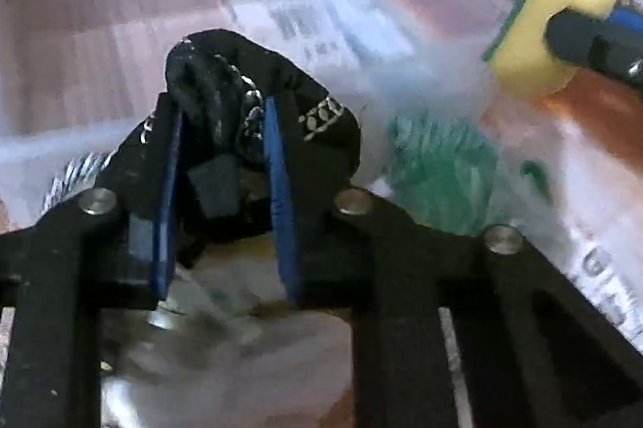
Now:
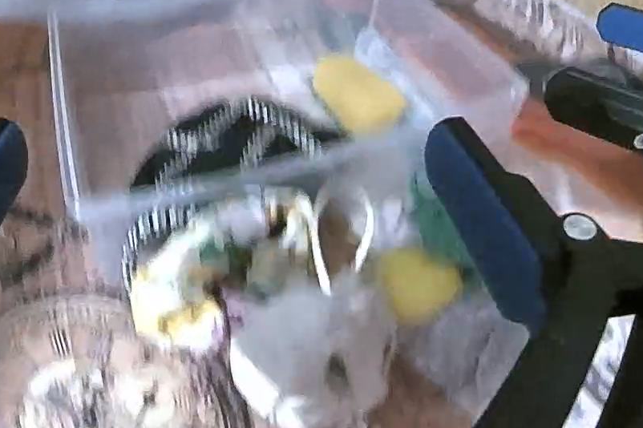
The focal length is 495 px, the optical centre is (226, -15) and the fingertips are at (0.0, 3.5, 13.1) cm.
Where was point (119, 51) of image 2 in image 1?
out of view
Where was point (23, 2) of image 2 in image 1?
out of view
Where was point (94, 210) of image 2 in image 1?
[6, 153]
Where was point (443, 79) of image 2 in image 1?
[427, 17]
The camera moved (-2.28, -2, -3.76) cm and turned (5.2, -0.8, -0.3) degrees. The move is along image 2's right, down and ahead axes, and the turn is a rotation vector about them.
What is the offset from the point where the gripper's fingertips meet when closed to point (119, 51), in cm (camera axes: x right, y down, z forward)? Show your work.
Same point in image 1: out of view, so can't triangulate
Depth by eye ~ 35.4 cm
Right of the camera ~ -7.8 cm
Down from the camera ~ 4.8 cm
From the fingertips = (right, down, depth) - fingertips = (-7.8, 4.8, 35.4) - (0.0, 3.5, 13.1) = (-7.8, 1.3, 22.3) cm
Between the fingers? no
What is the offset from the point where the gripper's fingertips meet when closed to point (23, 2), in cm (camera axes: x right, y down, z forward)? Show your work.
Same point in image 1: out of view, so can't triangulate
Depth by eye ~ 28.0 cm
Right of the camera ~ -12.2 cm
Down from the camera ~ 1.0 cm
From the fingertips = (right, down, depth) - fingertips = (-12.2, 1.0, 28.0) - (0.0, 3.5, 13.1) = (-12.2, -2.5, 14.9) cm
Between the fingers? no
